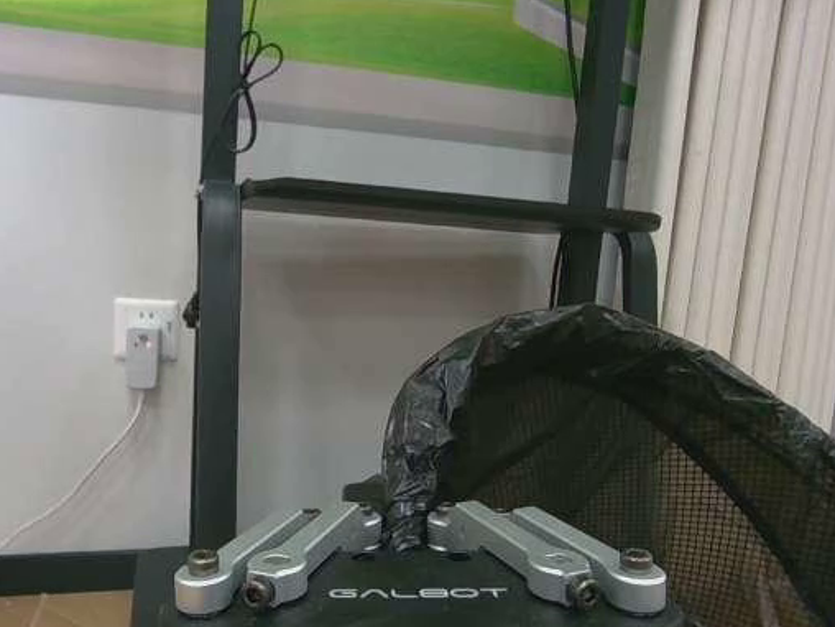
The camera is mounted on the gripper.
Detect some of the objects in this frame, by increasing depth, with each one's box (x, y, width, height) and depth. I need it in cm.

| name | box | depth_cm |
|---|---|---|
| white power adapter | [125, 327, 36, 63] | 89.0 |
| white wall outlet | [113, 298, 68, 62] | 91.3 |

